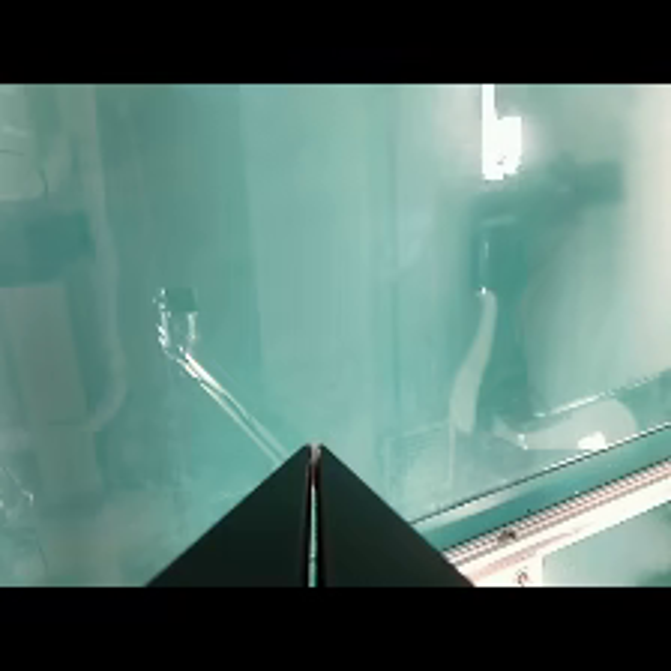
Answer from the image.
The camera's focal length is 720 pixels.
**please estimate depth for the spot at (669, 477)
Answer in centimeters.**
roughly 53.7 centimeters

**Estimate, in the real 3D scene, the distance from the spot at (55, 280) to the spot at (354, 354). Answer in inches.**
roughly 6.3 inches

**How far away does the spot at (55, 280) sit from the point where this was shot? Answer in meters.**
roughly 0.312 meters

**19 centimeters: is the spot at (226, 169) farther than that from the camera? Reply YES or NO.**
YES

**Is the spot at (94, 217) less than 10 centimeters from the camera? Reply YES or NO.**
NO

